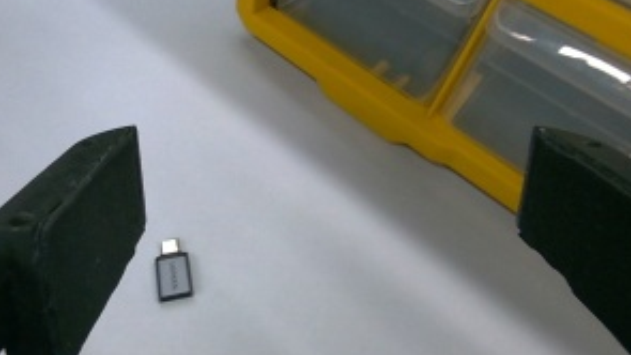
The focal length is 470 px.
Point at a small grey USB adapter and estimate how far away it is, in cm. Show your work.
Pixel: (172, 276)
Edge pixels: (170, 240), (175, 297)
Size in pixels = √((175 - 170)² + (297 - 240)²) = 57 px
Actual size ≈ 2.6 cm
Depth = focal length · actual size / size in pixels = 470 · 2.6 / 57 = 21.4 cm
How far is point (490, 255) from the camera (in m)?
0.229
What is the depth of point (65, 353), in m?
0.068
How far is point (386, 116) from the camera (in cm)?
25.5
